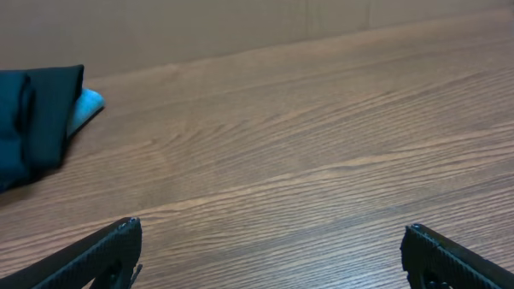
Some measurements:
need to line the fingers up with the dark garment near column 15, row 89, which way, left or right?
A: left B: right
A
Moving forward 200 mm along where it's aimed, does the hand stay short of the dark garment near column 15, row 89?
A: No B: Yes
B
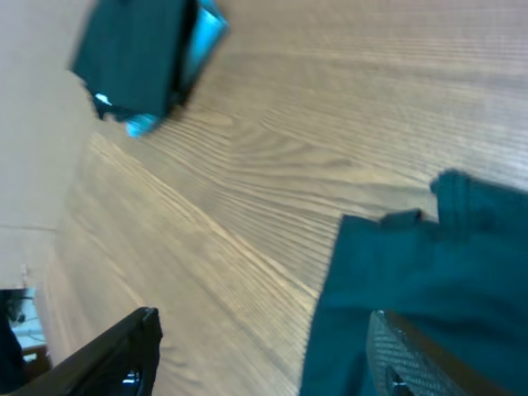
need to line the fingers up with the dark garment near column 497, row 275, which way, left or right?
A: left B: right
B
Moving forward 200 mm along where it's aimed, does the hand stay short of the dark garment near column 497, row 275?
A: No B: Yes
A
